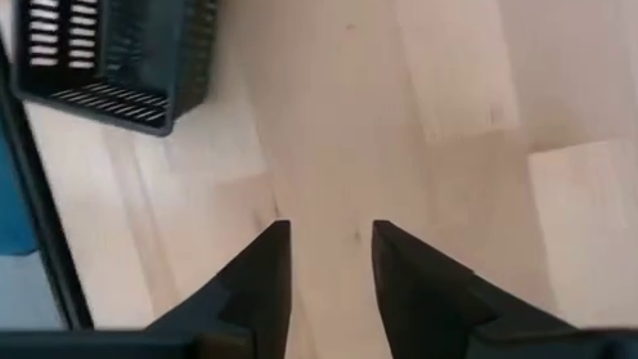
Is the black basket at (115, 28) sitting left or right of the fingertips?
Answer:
left
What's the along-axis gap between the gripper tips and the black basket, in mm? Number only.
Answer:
197
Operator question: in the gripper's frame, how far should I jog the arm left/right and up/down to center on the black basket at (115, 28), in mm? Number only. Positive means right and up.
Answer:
[-134, 48]
